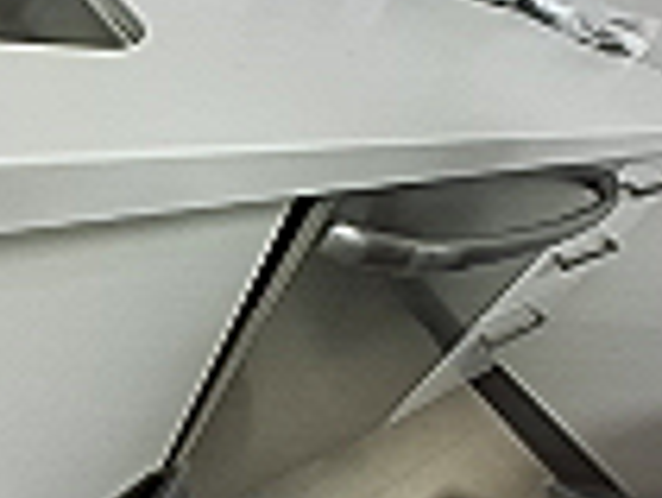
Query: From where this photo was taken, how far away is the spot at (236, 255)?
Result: 0.430 metres
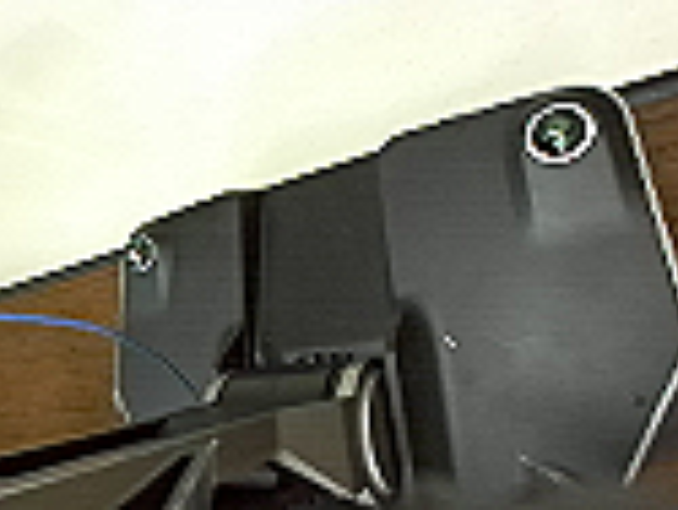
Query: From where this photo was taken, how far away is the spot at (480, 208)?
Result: 0.483 metres
